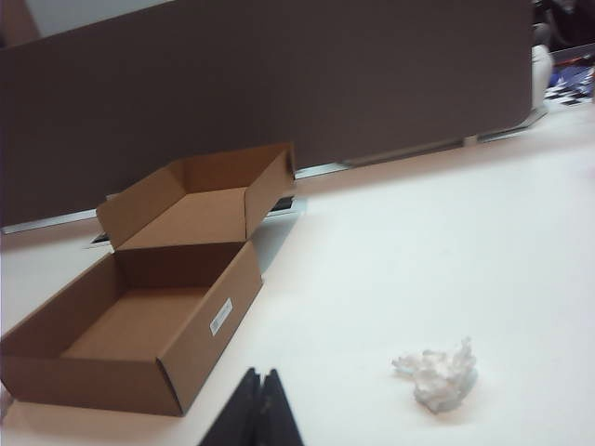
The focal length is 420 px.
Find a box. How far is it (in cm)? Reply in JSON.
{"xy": [159, 325], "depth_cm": 47.4}
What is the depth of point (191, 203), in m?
0.646
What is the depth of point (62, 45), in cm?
70.7
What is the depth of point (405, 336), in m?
0.376
